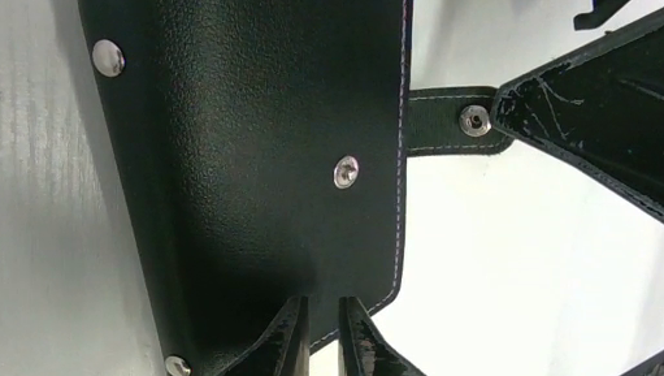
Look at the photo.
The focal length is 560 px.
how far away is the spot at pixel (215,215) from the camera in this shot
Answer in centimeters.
I'd estimate 12.8 cm.
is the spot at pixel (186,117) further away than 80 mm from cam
yes
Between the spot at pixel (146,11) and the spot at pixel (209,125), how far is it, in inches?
Roughly 1.0 in in a straight line.
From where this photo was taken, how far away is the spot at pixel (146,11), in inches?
4.3 in from the camera.
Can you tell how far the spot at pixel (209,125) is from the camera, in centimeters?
The spot at pixel (209,125) sits about 12.2 cm away.
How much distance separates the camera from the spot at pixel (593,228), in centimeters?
The spot at pixel (593,228) sits about 32.1 cm away.
